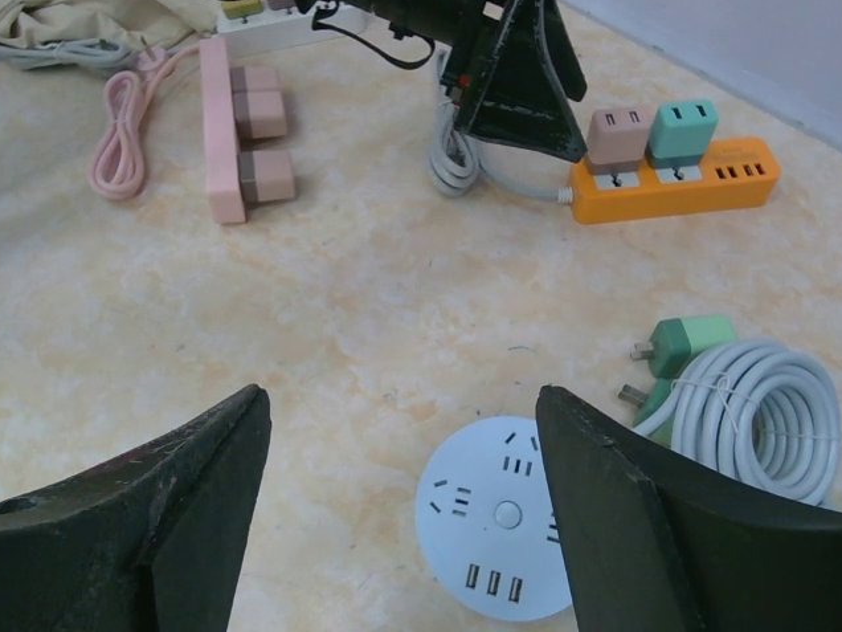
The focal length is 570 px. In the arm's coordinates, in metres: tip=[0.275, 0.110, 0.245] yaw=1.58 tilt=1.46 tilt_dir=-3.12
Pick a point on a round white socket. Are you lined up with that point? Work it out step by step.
Round white socket: at (497, 520)
Where the gripper would land if lowered straight down: (435, 558)
Error right in the picture ≈ 0.035 m
Error up in the picture ≈ 0.017 m
Picture right, in the arm's axes = (cos(yaw), sin(yaw)) = (cos(1.58), sin(1.58)) = (-0.009, 1.000)
Picture up, in the arm's axes = (-sin(yaw), cos(yaw)) = (-1.000, -0.009)
Move = error right × picture right + error up × picture up = 0.035 × (-0.009, 1.000) + 0.017 × (-1.000, -0.009) = (-0.017, 0.035) m
Goal = tip + move = (0.275, 0.110) + (-0.017, 0.035) = (0.258, 0.145) m
Length of the move = √((-0.017)² + 0.035²) = 0.039 m
Lined up (within 0.02 m)? 0.039 ≥ 0.02, so no
